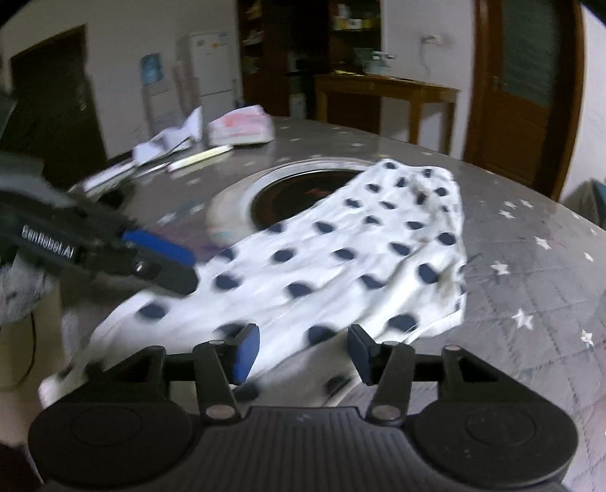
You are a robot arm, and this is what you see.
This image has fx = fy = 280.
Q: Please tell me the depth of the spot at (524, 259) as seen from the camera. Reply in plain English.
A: Approximately 0.253 m.
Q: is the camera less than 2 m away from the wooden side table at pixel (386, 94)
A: yes
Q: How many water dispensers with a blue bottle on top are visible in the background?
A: There is one water dispenser with a blue bottle on top.
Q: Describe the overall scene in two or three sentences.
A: A white cloth with dark spots lies on a grey table decorated with pale stars, with black gripper fingers in the foreground and another black robotic arm reaching in from the left. Some papers and a pink-and-white package sit farther back on the table. Behind it is a room with pale walls, doors, a water dispenser and a wooden table.
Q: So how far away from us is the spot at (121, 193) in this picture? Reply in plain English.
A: Around 0.410 m.
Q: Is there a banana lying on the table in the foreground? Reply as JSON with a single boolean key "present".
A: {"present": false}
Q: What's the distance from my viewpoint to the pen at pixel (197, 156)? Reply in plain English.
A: That's 0.502 m.
